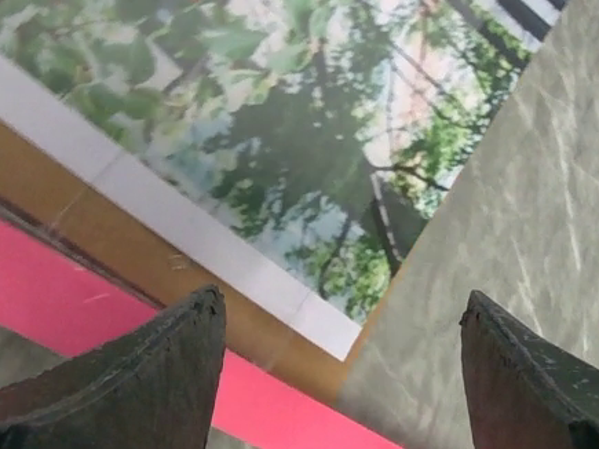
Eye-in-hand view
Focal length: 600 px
Let me know the depth of pixel x=522, y=119.
=> 0.276 m
Distance of pixel x=284, y=384 from the lens?
=> 0.187 m
What's nearer the camera in this picture, pixel x=105, y=207 or pixel x=411, y=303?
=> pixel x=105, y=207
